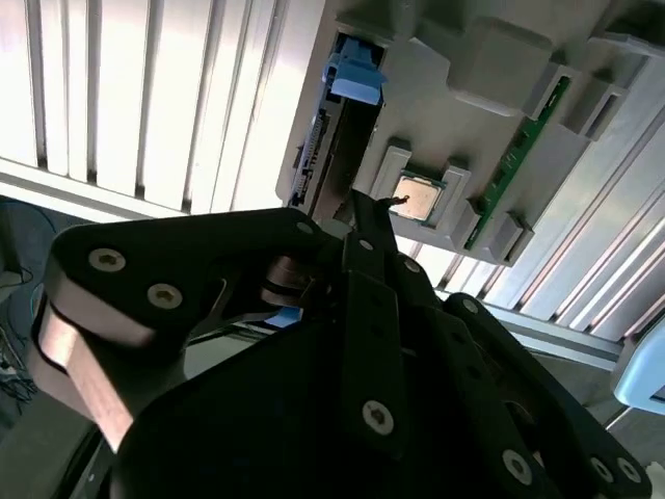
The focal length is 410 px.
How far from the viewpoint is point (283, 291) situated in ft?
0.358

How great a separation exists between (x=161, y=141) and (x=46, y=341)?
10.64 inches

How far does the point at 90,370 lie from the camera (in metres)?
0.070

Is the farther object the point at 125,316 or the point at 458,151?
the point at 458,151

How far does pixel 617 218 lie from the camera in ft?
1.094

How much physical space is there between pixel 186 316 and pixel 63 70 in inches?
12.16

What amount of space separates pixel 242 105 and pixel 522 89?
0.207 metres

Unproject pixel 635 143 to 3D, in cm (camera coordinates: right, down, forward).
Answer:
(22.4, -7.6, 30.0)

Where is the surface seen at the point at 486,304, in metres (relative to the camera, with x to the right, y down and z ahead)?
(0.147, 0.054, 0.387)

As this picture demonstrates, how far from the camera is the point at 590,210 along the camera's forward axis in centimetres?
33.0

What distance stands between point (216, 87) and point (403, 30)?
13.5cm

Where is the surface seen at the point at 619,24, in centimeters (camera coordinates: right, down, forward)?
(17.9, -13.8, 25.2)

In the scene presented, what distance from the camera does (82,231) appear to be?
78mm

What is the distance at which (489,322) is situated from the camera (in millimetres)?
116

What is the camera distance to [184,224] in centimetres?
9.3

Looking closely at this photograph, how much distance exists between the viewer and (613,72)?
27.0 cm

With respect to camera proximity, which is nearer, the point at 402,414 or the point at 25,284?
the point at 402,414

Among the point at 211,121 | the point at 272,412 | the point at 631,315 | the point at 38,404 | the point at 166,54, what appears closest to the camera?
the point at 272,412

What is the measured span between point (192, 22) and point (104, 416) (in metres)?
0.276

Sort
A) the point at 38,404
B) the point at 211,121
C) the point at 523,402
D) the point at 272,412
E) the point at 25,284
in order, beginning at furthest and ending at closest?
the point at 25,284 → the point at 38,404 → the point at 211,121 → the point at 523,402 → the point at 272,412

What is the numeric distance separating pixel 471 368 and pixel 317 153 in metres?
0.102

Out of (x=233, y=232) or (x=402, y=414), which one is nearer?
(x=402, y=414)

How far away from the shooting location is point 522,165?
307mm
